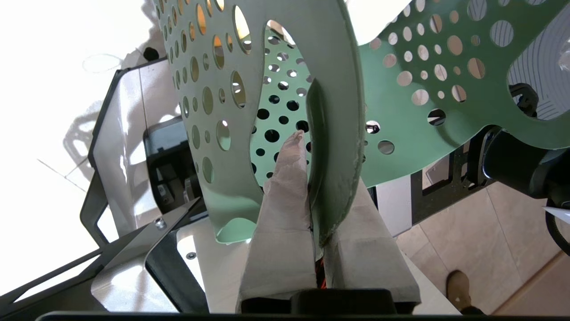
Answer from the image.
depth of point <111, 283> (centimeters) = 27
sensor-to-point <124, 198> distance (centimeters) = 53
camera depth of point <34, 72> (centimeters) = 63
